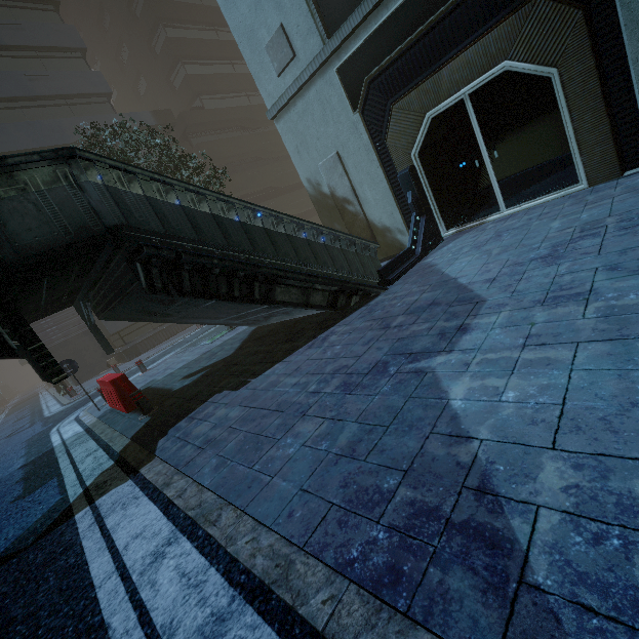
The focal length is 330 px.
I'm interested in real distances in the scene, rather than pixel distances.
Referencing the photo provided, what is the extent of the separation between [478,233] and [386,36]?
5593 mm

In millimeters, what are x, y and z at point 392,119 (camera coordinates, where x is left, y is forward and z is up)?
(-2053, 9184, 5622)

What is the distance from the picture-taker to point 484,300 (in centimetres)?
444

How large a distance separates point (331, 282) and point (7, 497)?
7706 mm

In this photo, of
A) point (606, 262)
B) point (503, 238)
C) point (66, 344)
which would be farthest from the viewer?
point (66, 344)

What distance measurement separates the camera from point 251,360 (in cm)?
726

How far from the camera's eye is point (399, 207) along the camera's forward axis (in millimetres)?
10386

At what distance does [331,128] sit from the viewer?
10476mm

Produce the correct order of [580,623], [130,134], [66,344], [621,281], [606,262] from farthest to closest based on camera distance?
[66,344] > [130,134] > [606,262] > [621,281] > [580,623]

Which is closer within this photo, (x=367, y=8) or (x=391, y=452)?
(x=391, y=452)

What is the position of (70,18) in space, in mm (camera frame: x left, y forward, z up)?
(25956, 34463, 31346)

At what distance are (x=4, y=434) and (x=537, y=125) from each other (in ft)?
82.8

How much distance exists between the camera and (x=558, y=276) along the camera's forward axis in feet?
13.3

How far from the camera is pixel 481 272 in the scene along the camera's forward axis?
5.51 m

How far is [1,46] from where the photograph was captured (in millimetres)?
20053

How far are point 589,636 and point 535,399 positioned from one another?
1455 millimetres

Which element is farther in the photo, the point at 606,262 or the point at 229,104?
the point at 229,104

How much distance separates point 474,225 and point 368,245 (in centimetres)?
353

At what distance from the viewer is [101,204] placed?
444cm

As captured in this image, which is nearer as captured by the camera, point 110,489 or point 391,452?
point 391,452

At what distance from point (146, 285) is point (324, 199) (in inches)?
337

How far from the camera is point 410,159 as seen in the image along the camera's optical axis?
940 centimetres

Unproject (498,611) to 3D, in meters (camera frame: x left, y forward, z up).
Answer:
(-0.79, 1.43, -1.28)
